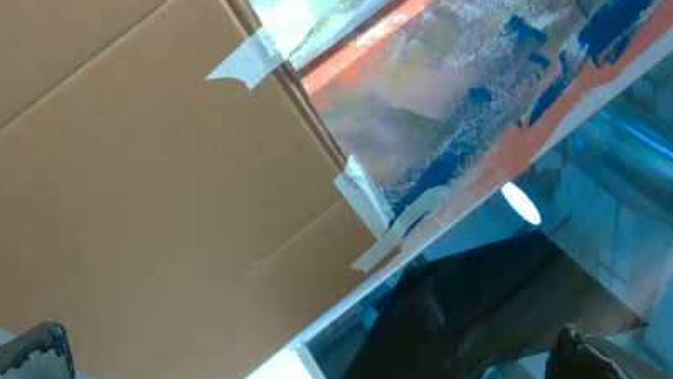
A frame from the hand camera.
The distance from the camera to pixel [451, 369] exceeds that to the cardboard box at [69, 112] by 0.391 meters.
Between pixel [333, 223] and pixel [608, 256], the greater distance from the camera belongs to pixel [608, 256].
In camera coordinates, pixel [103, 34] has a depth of 0.441 meters.
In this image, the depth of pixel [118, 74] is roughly 0.470 meters.
